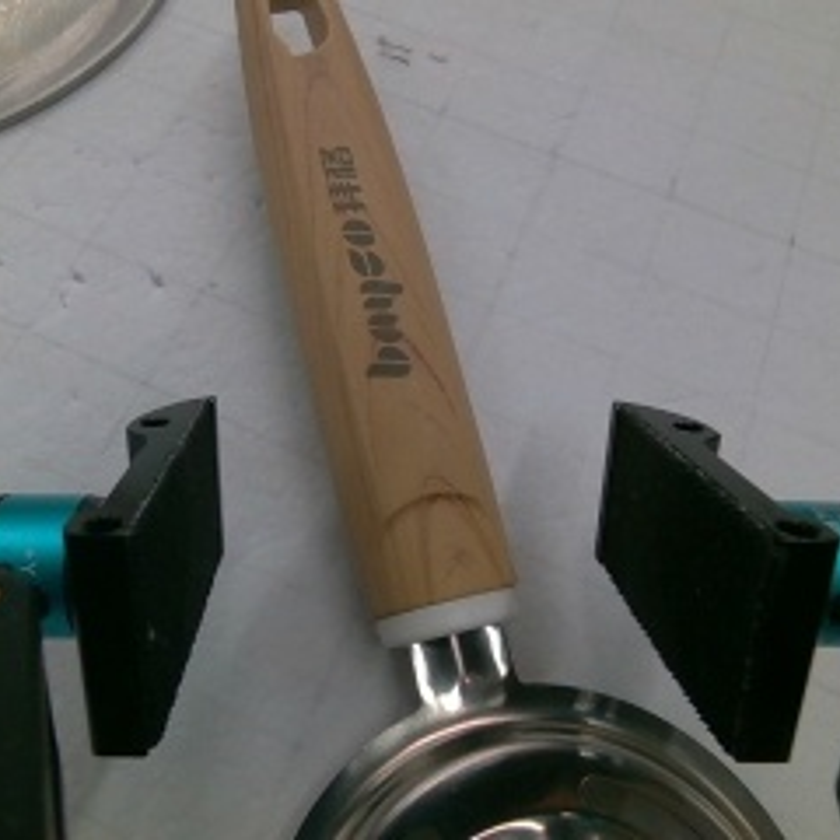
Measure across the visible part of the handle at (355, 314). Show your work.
Real size ~ 2.2 cm
Opposite edges: (298, 330), (437, 293)
Size in pixels = sqrt((437 - 298)**2 + (330 - 293)**2) = 144 px
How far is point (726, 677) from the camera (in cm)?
7.3
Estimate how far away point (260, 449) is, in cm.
12.5
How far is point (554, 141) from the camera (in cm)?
15.4
